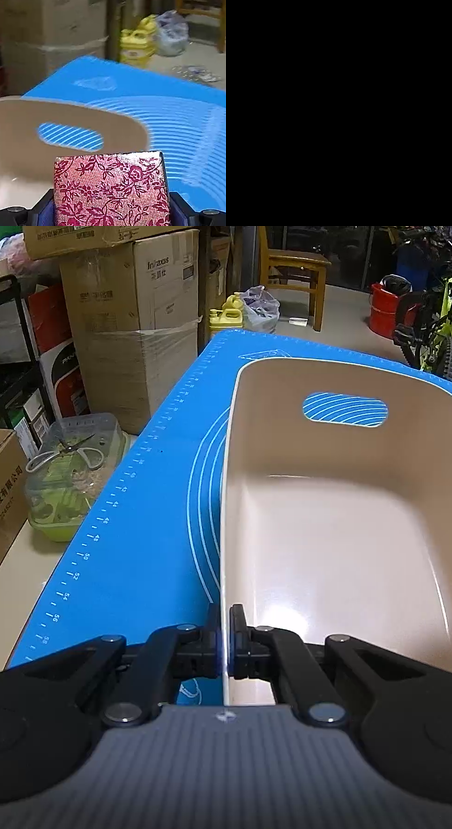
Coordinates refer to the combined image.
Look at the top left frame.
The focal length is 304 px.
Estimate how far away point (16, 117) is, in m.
0.36
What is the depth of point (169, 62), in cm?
173.5
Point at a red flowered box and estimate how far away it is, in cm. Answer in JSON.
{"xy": [113, 215], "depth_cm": 11.4}
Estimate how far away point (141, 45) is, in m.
1.51
